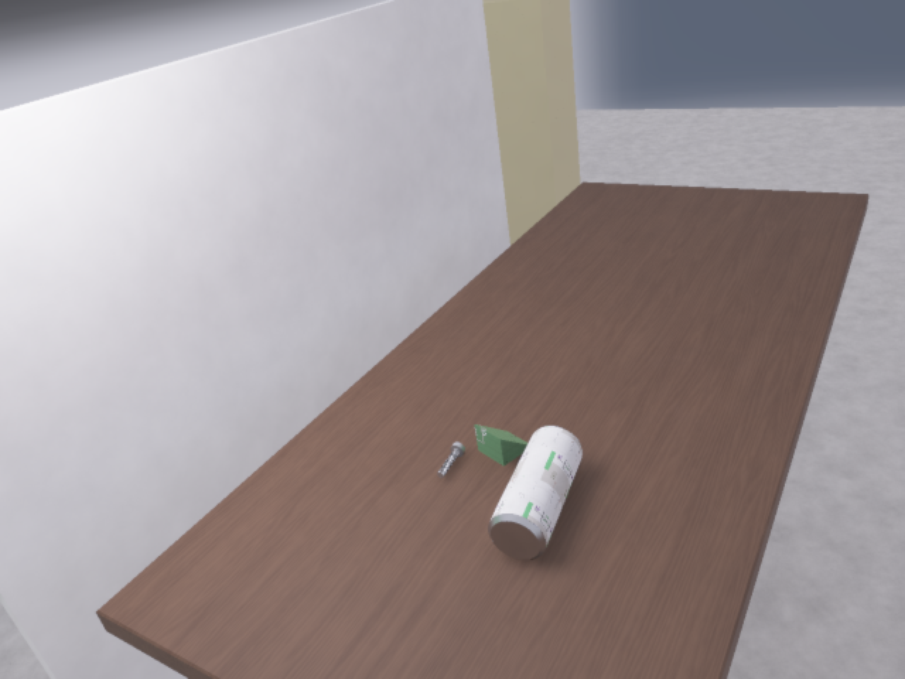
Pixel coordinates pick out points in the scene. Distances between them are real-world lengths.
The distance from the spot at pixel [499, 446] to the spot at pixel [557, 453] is 79 mm.
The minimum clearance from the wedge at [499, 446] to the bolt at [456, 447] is 14 mm.
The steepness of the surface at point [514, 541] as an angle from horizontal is 90°.
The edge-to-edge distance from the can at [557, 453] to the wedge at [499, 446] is 22 mm.
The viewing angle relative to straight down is 61°.
